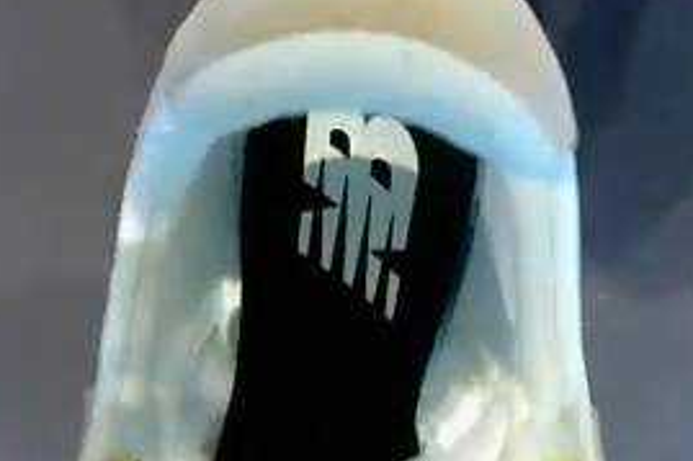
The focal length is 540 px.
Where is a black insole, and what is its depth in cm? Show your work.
Position in the image: (323, 297)
Edge pixels: (242, 302), (444, 320)
Size in pixels = sqrt((444 - 242)^2 + (320 - 302)^2) = 203 px
Real size: about 5.4 cm
Depth = focal length * real size / size in pixels = 540 * 5.4 / 203 = 14.4 cm
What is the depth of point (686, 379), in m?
0.22
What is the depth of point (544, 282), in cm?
10.0
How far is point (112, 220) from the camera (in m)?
0.18
